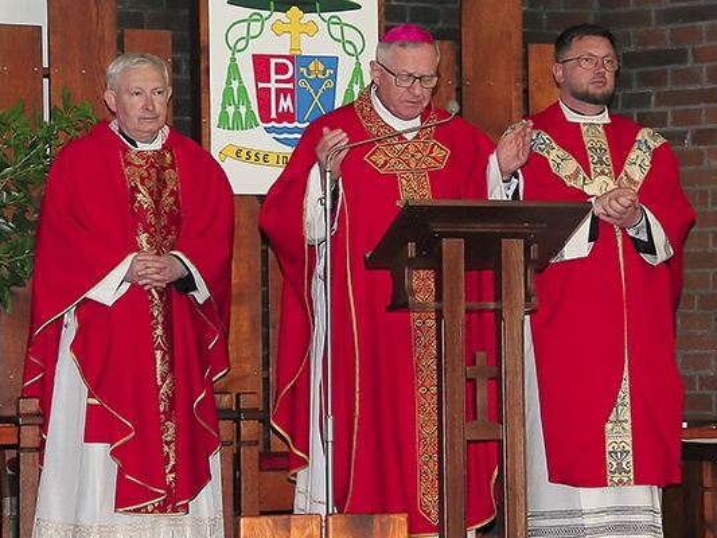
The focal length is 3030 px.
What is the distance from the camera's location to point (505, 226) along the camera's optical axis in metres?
9.58

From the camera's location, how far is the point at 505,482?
954cm

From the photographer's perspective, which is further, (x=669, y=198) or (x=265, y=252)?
(x=265, y=252)

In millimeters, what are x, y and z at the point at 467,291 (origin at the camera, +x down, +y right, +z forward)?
(86, 421, 11695)

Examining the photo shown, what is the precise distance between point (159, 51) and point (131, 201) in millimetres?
2191

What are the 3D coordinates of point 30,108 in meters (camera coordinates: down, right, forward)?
(-0.72, -1.48, 13.62)

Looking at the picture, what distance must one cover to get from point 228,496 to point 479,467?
1.10 m

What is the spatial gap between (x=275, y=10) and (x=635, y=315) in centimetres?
303

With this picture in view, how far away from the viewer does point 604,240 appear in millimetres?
11917

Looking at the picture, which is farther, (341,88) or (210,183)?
(341,88)

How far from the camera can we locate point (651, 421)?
11.8 m

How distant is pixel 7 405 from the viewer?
527 inches

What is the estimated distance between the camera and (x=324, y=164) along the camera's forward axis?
10525 mm

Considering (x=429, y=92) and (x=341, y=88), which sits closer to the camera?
(x=429, y=92)

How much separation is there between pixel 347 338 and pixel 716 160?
3.69m

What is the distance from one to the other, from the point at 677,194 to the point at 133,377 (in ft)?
7.86

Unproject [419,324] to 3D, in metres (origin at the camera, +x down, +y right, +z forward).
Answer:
(0.21, 0.23, 11.64)

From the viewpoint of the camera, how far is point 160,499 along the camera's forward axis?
37.1ft

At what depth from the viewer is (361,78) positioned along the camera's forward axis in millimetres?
14258

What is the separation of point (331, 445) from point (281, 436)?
237 cm

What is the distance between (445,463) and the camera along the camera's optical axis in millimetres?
9534
